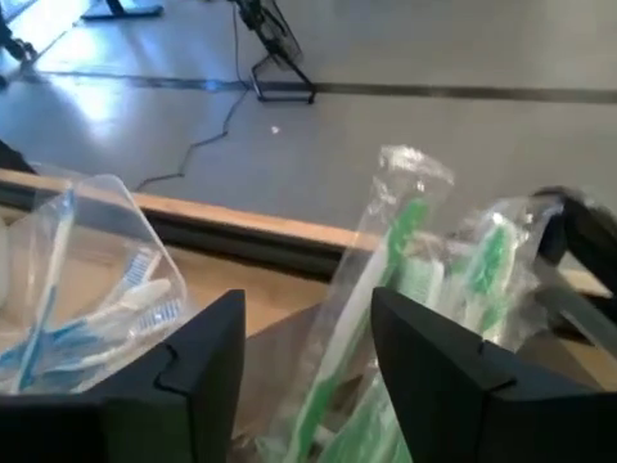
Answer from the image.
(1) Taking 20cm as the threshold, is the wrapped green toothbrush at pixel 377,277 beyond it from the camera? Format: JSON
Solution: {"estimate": false}
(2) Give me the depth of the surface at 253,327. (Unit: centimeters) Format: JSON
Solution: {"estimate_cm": 26.6}
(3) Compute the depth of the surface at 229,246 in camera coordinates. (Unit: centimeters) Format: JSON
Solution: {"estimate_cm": 29.4}
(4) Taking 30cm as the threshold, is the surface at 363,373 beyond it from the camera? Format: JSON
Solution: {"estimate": false}
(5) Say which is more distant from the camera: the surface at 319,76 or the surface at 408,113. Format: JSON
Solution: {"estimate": "surface at 319,76"}
